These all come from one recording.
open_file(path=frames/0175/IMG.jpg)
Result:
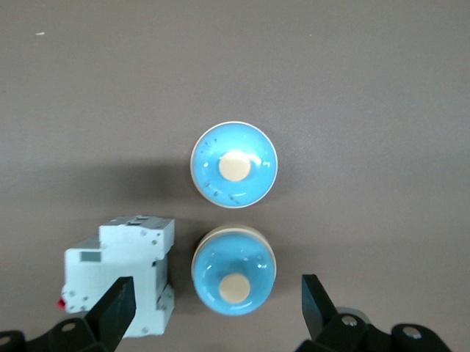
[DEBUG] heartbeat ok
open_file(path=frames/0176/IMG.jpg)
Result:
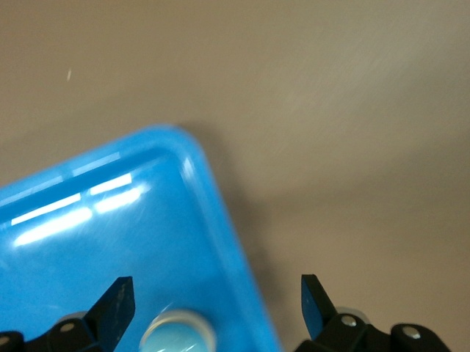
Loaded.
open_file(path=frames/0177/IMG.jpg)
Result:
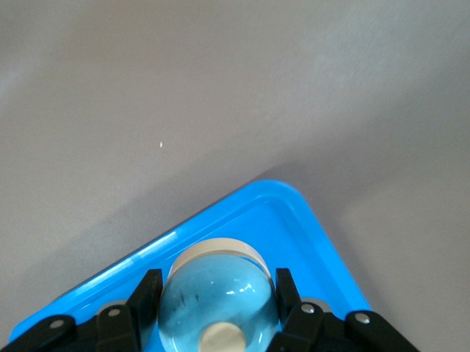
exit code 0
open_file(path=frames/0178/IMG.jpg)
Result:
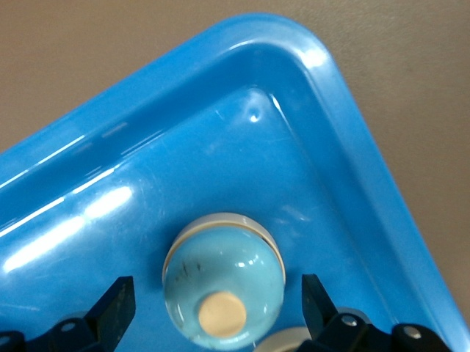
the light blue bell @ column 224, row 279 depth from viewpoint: 12.5 cm
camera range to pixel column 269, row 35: 11.3 cm
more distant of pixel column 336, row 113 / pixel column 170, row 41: Pixel column 170, row 41
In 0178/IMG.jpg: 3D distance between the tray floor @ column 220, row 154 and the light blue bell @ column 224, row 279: 6.1 cm
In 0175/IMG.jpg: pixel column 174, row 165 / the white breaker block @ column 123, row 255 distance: 7.4 cm
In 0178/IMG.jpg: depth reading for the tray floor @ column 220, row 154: 14.8 cm
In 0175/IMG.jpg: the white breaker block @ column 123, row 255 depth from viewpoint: 19.1 cm
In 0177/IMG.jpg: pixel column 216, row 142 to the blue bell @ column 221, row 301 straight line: 17.6 cm
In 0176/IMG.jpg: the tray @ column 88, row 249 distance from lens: 25.2 cm
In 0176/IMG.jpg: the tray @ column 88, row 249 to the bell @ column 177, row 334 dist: 10.7 cm
